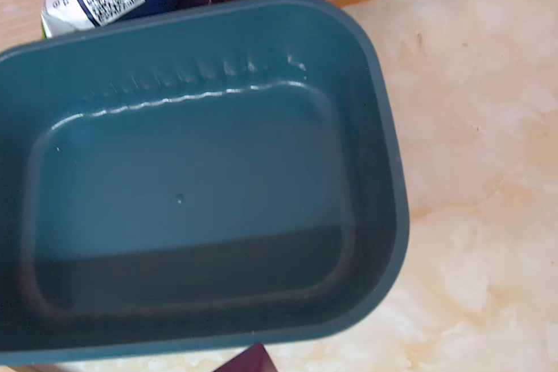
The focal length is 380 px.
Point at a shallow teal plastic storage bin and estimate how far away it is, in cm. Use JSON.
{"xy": [392, 187], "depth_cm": 17.1}
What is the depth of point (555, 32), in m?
0.247
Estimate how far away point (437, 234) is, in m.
0.226
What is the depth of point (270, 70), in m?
0.253
